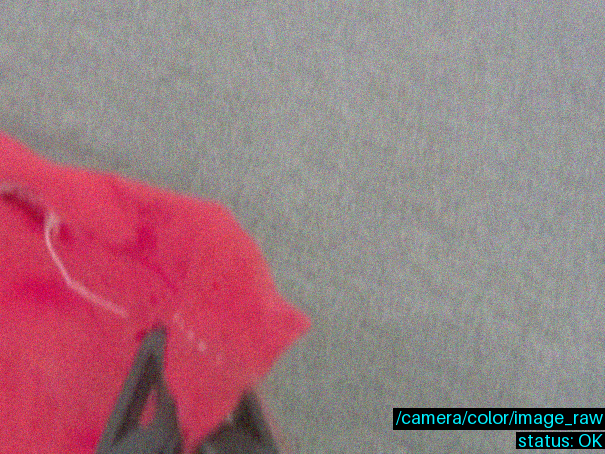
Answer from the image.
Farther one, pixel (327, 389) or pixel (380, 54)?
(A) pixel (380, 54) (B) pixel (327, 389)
(A)
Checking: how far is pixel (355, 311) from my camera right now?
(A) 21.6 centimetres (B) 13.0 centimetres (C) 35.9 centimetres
(A)
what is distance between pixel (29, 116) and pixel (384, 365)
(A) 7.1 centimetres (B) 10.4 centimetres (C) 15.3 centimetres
(C)
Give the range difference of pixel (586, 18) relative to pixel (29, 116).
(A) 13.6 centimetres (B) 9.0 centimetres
(B)
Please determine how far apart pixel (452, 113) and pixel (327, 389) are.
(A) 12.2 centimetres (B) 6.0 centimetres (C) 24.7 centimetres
(A)
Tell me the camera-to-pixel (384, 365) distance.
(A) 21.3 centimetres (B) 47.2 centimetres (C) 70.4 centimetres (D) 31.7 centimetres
(A)
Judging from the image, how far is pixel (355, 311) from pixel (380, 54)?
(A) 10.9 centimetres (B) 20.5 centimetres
(A)
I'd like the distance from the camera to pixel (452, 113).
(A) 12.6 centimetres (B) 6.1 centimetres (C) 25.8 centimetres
(C)
